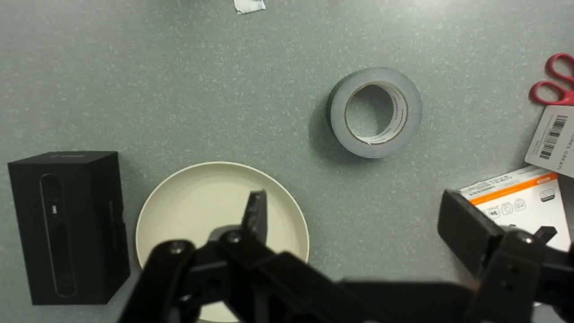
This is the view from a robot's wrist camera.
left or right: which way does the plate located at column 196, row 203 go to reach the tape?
right
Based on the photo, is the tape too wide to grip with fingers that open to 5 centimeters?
Yes.
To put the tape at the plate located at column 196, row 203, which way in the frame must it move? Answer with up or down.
down
